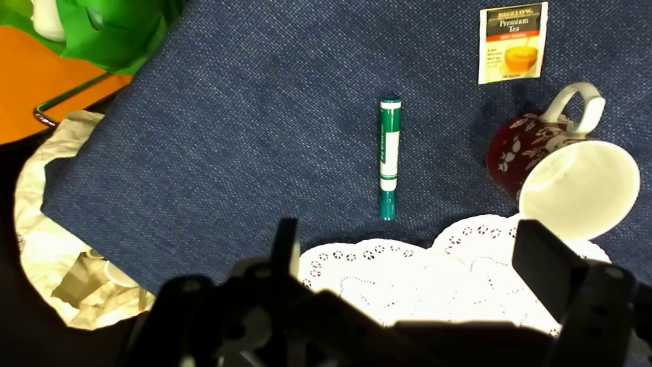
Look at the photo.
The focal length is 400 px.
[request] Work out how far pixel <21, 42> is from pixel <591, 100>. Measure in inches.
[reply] 43.2
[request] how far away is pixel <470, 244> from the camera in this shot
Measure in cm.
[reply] 46.3
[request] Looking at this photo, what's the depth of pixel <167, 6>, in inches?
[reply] 33.1
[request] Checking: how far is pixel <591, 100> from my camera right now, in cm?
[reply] 30.2
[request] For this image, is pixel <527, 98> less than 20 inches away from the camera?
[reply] Yes.
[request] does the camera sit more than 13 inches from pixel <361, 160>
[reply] Yes.
